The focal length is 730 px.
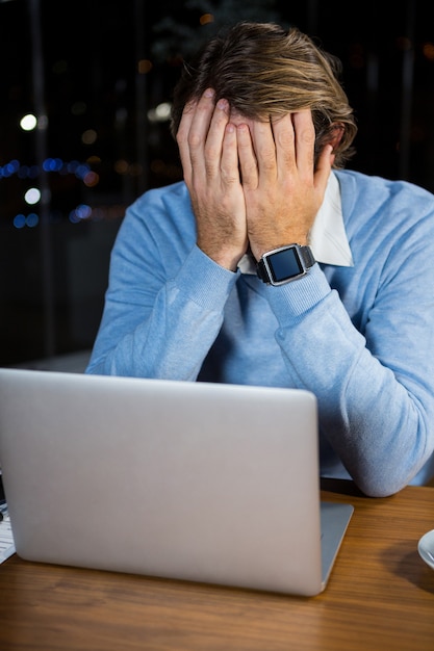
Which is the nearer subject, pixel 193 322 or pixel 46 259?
pixel 193 322

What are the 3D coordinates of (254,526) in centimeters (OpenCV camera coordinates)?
(4, 21, 76)

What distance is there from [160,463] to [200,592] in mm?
168

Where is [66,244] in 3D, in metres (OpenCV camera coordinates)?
(-1.12, -0.60, 5.41)

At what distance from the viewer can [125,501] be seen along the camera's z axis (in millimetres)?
800

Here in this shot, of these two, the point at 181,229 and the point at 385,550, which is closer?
the point at 385,550

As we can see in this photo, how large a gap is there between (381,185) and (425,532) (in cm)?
74

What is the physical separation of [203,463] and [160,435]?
0.17 feet

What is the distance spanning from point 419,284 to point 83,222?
4513mm

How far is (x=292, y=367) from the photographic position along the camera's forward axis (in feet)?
3.73

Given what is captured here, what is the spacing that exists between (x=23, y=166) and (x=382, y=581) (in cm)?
470

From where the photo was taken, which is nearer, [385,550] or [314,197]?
[385,550]

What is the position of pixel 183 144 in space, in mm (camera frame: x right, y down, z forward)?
(-58, -314, 1255)

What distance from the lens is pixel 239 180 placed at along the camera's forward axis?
122 centimetres

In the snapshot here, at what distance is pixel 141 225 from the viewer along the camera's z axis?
1520 mm

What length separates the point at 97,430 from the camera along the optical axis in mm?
781

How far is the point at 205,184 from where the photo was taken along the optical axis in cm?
124

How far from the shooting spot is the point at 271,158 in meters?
1.18

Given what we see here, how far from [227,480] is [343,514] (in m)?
0.33

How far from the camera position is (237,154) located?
1198mm

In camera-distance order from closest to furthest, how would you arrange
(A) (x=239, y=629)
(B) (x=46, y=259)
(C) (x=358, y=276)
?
(A) (x=239, y=629) < (C) (x=358, y=276) < (B) (x=46, y=259)

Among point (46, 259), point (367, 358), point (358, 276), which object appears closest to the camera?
point (367, 358)

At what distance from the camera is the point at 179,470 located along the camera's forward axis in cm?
77
